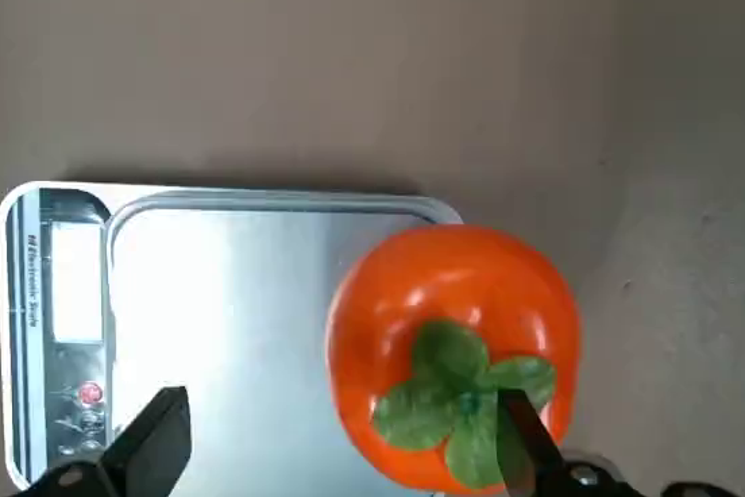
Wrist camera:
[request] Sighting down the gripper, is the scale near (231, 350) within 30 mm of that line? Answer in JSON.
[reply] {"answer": false}
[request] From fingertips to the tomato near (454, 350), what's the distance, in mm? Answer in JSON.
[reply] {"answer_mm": 35}
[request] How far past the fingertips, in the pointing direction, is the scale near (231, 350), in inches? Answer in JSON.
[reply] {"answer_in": 2.6}
